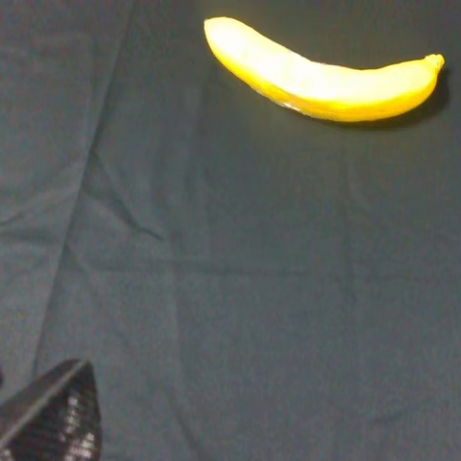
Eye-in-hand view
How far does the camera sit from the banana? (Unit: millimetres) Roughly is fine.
423 millimeters.
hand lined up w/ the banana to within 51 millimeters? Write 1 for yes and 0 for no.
1
